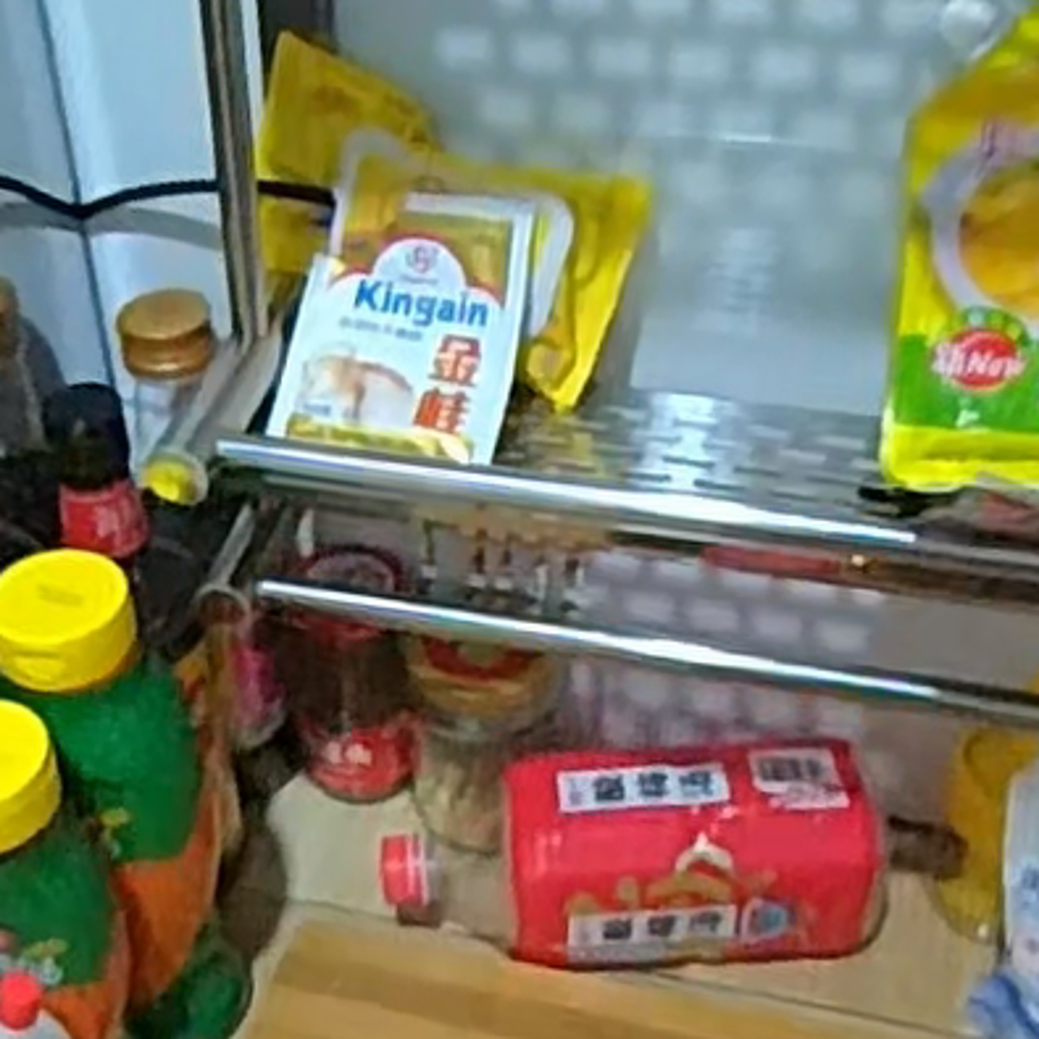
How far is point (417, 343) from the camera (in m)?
0.625
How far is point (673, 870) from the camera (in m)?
0.700
